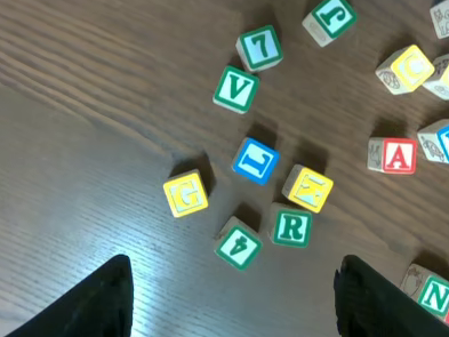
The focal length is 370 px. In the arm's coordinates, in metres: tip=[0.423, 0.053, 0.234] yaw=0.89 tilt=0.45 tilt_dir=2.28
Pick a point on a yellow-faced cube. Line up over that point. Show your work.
Yellow-faced cube: pixel (184, 189)
Spot straight below the gripper: (205, 179)
Offset right in the picture ~ -0.018 m
Offset up in the picture ~ -0.004 m
Picture right, in the arm's axes = (cos(yaw), sin(yaw)) = (cos(0.89), sin(0.89)) = (0.629, 0.777)
Picture up, in the arm's axes = (-sin(yaw), cos(yaw)) = (-0.777, 0.629)
Move = offset right * picture right + offset up * picture up = -0.018 * (0.629, 0.777) + (-0.004) * (-0.777, 0.629) = (-0.008, -0.017) m
Goal = tip + move = (0.423, 0.053) + (-0.008, -0.017) = (0.415, 0.036) m
Length of the move = sqrt((-0.008)**2 + (-0.017)**2) = 0.019 m
Lined up to begin with (within 0.02 m)? 0.019 < 0.02, so yes
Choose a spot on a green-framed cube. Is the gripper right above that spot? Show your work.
Green-framed cube: pixel (257, 43)
Spot straight below the gripper: (205, 179)
Offset right in the picture ~ 0.040 m
Offset up in the picture ~ 0.115 m
Picture right, in the arm's axes = (cos(yaw), sin(yaw)) = (cos(0.89), sin(0.89)) = (0.629, 0.777)
Picture up, in the arm's axes = (-sin(yaw), cos(yaw)) = (-0.777, 0.629)
Move = offset right * picture right + offset up * picture up = 0.040 * (0.629, 0.777) + 0.115 * (-0.777, 0.629) = (-0.064, 0.103) m
Goal = tip + move = (0.423, 0.053) + (-0.064, 0.103) = (0.359, 0.156) m
Length of the move = sqrt((-0.064)**2 + 0.103**2) = 0.121 m
Lined up (within 0.02 m)? 0.121 >= 0.02, so no
